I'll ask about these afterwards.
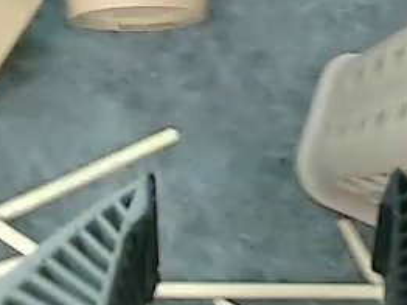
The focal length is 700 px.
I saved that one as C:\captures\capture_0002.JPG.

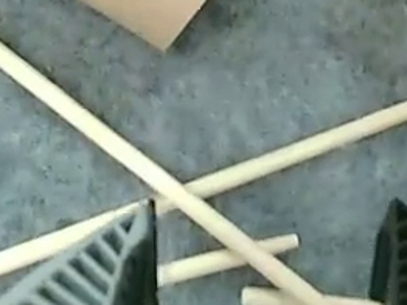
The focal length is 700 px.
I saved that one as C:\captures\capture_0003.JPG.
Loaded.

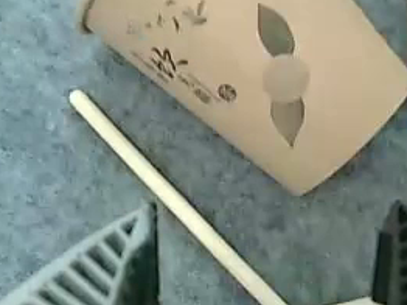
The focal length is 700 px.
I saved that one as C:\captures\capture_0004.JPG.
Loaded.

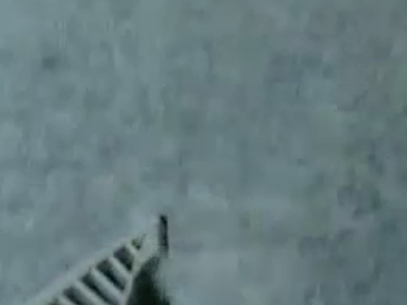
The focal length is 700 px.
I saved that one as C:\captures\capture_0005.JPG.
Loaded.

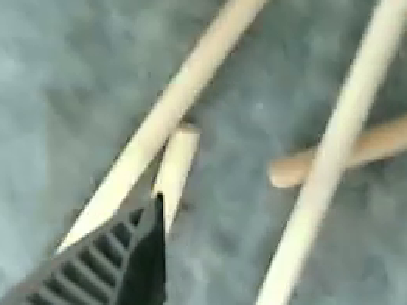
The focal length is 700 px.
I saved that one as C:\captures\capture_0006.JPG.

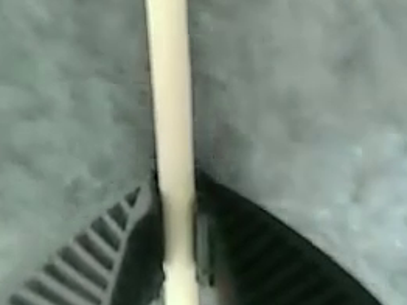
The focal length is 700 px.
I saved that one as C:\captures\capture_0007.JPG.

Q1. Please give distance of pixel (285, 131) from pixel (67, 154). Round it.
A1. The distance is about 0.04 meters.

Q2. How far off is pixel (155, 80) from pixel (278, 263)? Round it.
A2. About 0.03 meters, straight-line.

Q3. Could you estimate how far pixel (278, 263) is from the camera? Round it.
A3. Somewhere near 0.10 meters.

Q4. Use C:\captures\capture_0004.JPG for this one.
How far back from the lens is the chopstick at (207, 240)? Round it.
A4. Around 0.21 meters.

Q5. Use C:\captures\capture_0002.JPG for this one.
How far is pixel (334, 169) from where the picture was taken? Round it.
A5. That's 0.28 meters.

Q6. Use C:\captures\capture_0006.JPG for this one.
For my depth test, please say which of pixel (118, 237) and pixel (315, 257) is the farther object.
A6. Pixel (315, 257) sits farther back.

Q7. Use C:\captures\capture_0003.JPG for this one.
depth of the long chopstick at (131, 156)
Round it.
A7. Roughly 0.18 meters from the viewpoint.

